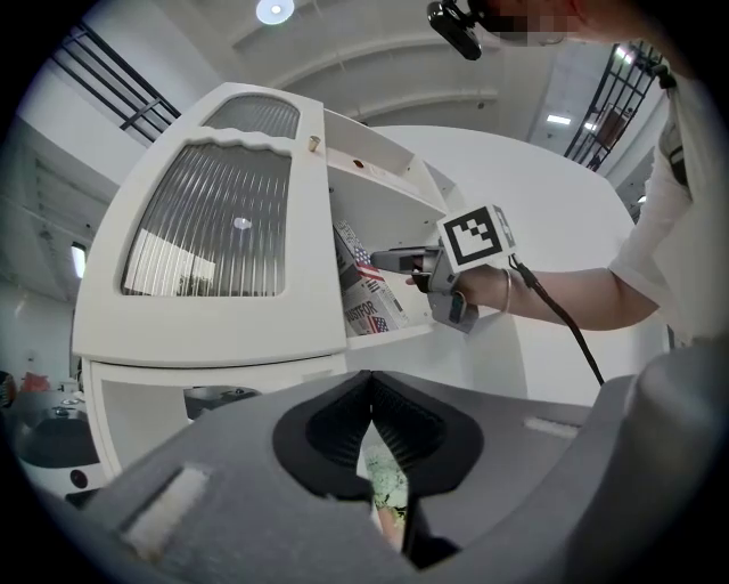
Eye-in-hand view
Q1. Which is nearest the camera out of the point at (x=453, y=188) and the point at (x=221, y=356)?
A1. The point at (x=221, y=356)

Q2. Compute the depth of the point at (x=304, y=224) in camera coordinates. I need it in millimeters. Roughly is fine. Write numbers in words.
A2. One hundred ninety-six millimetres

Q3. Order the point at (x=401, y=444) and the point at (x=352, y=253) by distance to the camera: which is closest?
A3. The point at (x=401, y=444)

Q4. In the actual world, the point at (x=221, y=356) is how far from the point at (x=304, y=224)? I need it in millimeters. Roughly is fine. Write numbers in words.
A4. One hundred sixty-six millimetres

Q5. which one is more distant the point at (x=443, y=258) or the point at (x=442, y=348)
A5. The point at (x=442, y=348)

